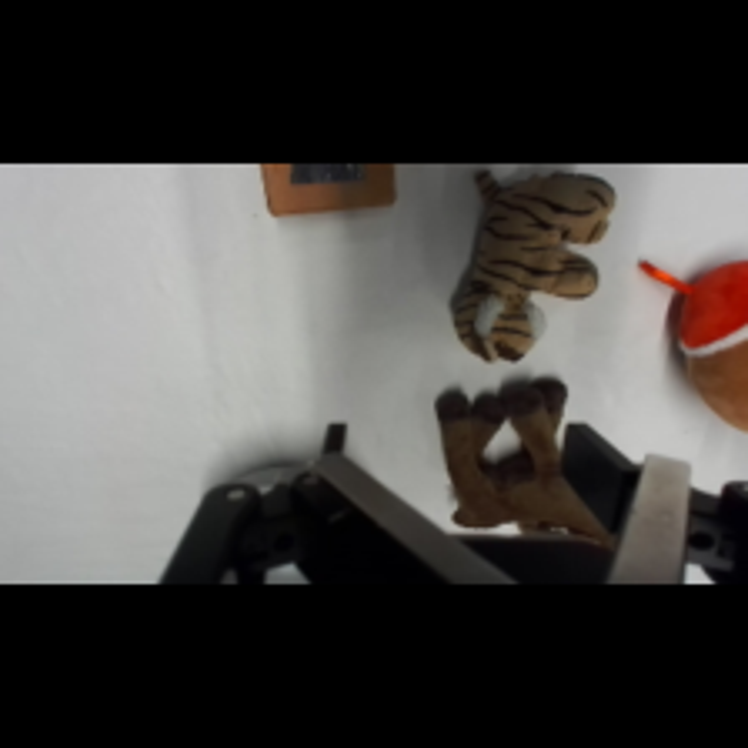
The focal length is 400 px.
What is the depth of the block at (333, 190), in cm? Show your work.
True size ≈ 9.0 cm
Edges: (265, 190), (395, 190)
Apparent size = 395 - 265 = 130 px
Depth = focal length × true size / apparent size = 400 × 9.0 / 130 = 27.7 cm
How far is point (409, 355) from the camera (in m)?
0.360
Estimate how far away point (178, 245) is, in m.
0.326
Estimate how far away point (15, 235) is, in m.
0.323
